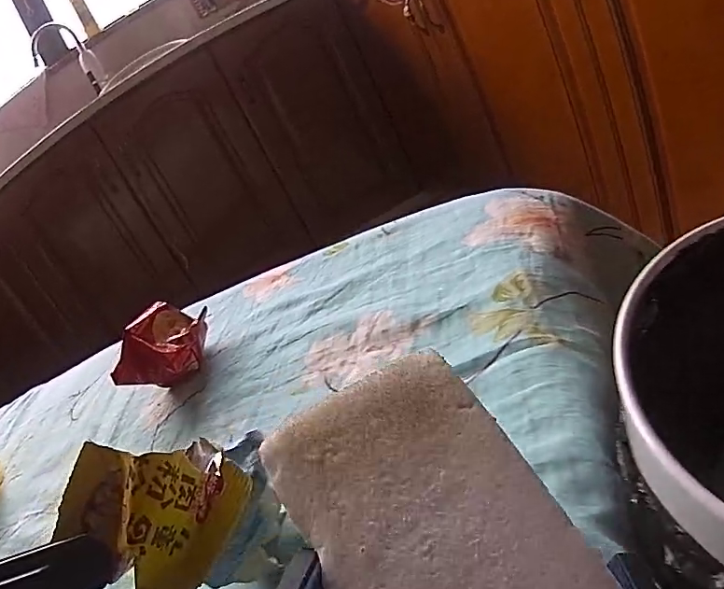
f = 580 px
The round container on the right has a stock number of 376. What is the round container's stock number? 376.
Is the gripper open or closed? The gripper is open around a pale, spongy block.
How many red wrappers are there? One.
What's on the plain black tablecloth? The tablecloth is light blue with flowers, and wrappers are on it.
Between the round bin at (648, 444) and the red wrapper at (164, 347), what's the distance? Around 0.34 m
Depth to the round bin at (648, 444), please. Around 0.15 m
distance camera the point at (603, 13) Around 0.67 m
